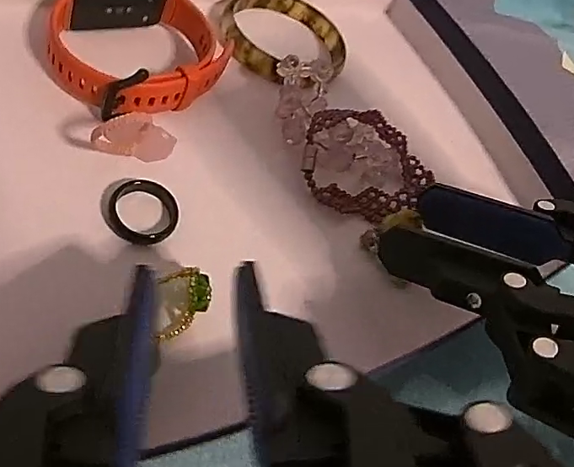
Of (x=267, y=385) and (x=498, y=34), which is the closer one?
(x=267, y=385)

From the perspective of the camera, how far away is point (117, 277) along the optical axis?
146 mm

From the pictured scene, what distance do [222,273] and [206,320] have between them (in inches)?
0.67

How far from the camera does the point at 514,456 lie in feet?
0.22

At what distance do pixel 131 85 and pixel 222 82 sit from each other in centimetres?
5.2

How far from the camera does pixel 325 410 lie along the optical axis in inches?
3.15

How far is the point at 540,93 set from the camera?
331 millimetres

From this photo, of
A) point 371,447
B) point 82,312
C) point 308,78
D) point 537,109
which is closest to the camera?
point 371,447

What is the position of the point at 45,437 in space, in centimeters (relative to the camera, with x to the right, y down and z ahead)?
(-3.3, 3.1, 6.6)

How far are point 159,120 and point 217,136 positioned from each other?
2.2 cm

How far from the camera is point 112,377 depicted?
83mm

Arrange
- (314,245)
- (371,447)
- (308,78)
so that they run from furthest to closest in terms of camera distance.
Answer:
(308,78) > (314,245) > (371,447)

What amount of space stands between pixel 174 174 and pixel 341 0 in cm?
16.0

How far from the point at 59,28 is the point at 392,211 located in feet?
0.48

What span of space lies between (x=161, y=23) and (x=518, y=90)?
0.787ft

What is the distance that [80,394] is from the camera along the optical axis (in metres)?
0.07

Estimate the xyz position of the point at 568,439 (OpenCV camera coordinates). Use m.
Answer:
(0.122, 0.091, 0.185)

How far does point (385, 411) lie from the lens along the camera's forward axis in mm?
77

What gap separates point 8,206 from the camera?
0.14 m

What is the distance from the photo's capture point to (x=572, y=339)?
123 millimetres

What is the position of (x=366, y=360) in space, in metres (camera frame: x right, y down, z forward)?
(0.027, 0.042, 0.167)

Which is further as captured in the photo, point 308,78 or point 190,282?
point 308,78

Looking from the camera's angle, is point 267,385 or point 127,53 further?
point 127,53
